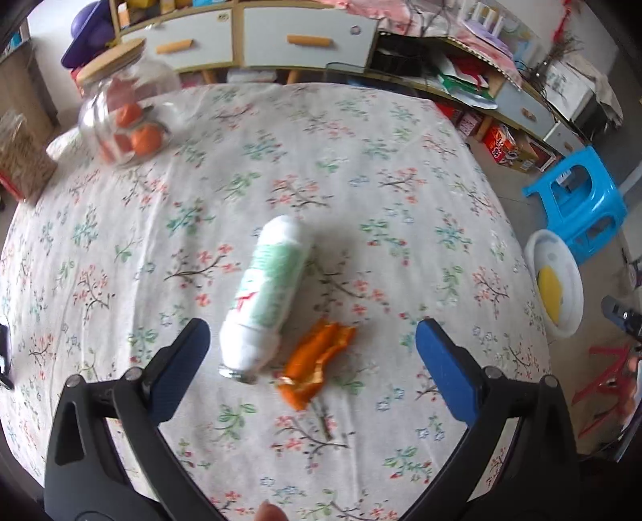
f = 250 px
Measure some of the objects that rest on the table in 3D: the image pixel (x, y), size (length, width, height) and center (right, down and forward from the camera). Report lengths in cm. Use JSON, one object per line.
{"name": "orange candy wrapper", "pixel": [302, 377], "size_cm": [6.5, 2.8, 2.1], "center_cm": [-0.5, 6.6, 15.4]}

